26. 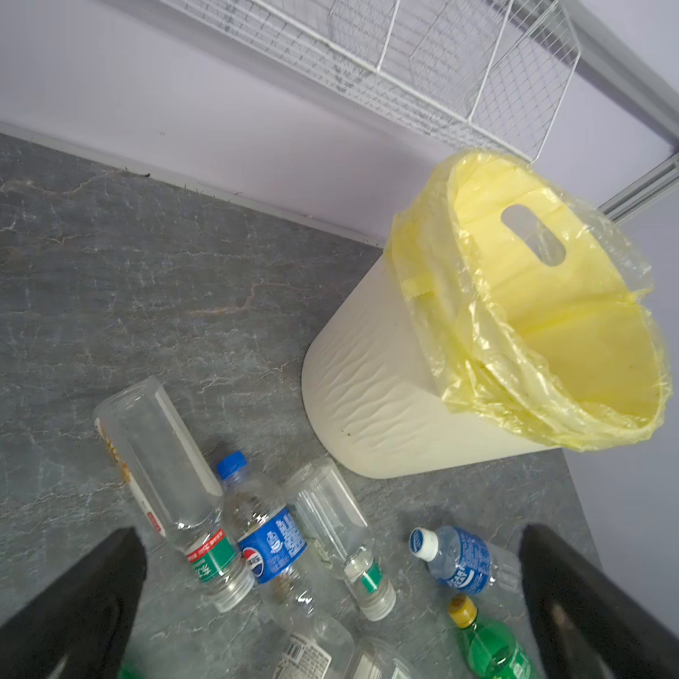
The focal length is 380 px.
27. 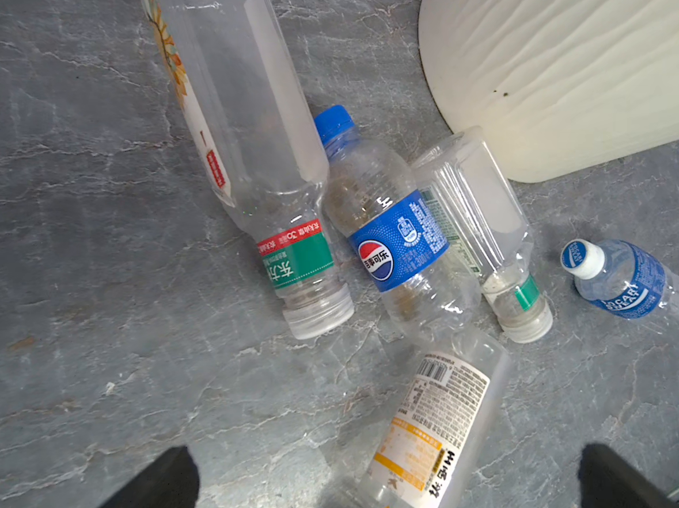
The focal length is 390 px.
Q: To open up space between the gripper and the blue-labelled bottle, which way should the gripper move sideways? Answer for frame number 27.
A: Left.
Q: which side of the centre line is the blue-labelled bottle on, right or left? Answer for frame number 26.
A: Right.
